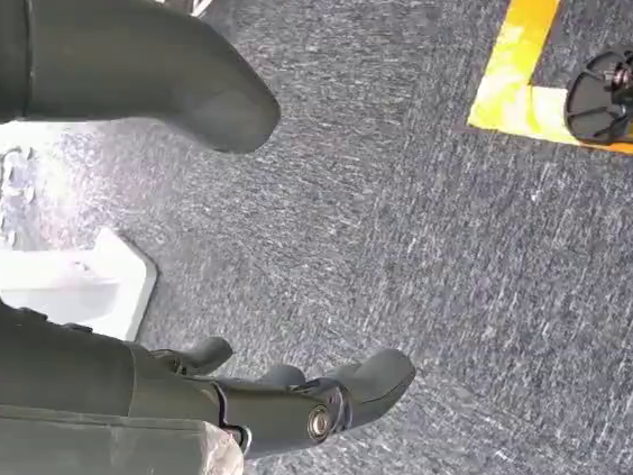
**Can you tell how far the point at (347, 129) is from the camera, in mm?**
846 mm.

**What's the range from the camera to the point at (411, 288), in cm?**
Estimated at 72.4 cm.

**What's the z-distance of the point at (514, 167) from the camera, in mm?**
Its depth is about 659 mm.

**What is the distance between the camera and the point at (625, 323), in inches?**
21.8 in.

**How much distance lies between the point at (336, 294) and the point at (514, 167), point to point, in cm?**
Around 33.0 cm.

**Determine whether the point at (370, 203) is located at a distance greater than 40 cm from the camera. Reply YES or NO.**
YES.

